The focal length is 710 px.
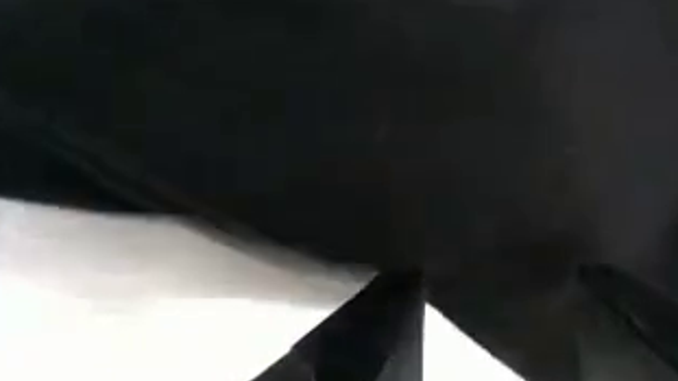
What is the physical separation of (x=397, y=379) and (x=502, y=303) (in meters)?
0.057

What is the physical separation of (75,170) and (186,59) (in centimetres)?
2.2

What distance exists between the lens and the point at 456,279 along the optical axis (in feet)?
0.413

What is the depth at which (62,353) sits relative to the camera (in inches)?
4.46

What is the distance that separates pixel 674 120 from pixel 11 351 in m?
0.115

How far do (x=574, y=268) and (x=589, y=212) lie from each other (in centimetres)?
1.1

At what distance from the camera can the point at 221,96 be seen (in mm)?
107

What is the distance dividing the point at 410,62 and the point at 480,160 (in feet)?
0.070

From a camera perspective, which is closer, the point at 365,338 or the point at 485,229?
the point at 365,338

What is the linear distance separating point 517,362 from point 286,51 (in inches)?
3.01

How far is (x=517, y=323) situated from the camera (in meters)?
0.133

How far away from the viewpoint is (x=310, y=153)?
0.112 meters

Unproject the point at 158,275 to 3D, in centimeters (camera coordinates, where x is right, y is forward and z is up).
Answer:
(-2.7, 11.1, -1.3)

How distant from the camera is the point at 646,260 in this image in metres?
0.132

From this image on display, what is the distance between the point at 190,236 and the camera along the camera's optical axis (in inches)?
4.36

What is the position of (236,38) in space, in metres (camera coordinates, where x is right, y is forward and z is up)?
(-0.014, 0.105, 0.022)

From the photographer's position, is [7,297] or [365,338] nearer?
[365,338]

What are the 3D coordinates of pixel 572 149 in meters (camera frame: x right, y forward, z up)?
(0.041, 0.118, 0.007)

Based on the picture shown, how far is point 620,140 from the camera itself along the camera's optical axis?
0.395ft

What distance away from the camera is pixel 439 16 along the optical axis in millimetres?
105
